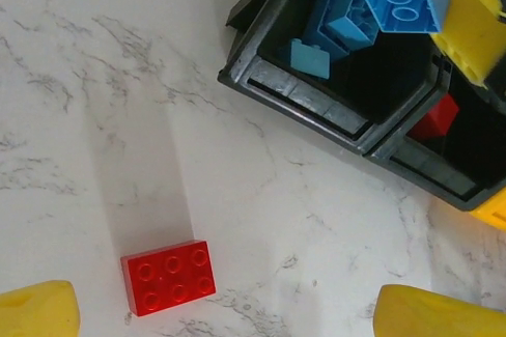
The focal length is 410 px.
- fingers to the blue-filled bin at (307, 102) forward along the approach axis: 18.5 cm.
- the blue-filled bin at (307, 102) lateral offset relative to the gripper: Right by 5.0 cm.
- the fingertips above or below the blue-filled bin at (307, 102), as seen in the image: Below.
